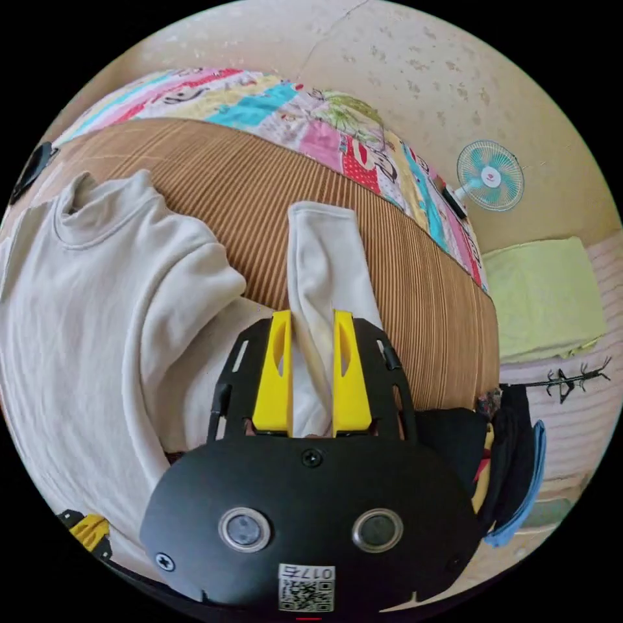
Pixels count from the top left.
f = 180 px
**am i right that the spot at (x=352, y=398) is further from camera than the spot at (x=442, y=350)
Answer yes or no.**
no

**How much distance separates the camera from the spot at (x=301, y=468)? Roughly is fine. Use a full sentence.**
The spot at (x=301, y=468) is at a depth of 41 millimeters.

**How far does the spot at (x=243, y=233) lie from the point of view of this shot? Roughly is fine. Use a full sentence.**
Seen from the camera, the spot at (x=243, y=233) lies at a depth of 219 millimeters.

